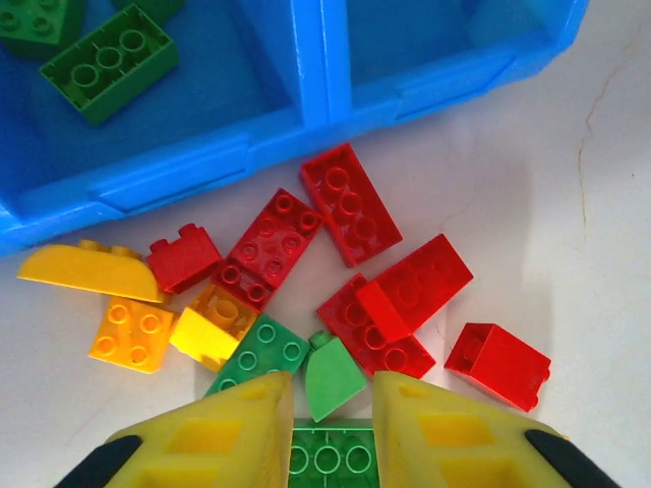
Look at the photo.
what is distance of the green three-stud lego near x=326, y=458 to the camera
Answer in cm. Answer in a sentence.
The depth of the green three-stud lego near x=326, y=458 is 19.8 cm.
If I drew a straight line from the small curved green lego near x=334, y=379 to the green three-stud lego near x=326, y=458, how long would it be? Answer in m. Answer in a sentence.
distance from the small curved green lego near x=334, y=379 to the green three-stud lego near x=326, y=458 is roughly 0.041 m
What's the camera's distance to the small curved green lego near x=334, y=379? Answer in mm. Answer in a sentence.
The small curved green lego near x=334, y=379 has a depth from the camera of 196 mm.
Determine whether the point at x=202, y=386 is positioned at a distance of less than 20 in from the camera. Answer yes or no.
Yes
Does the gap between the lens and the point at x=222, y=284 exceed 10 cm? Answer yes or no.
Yes
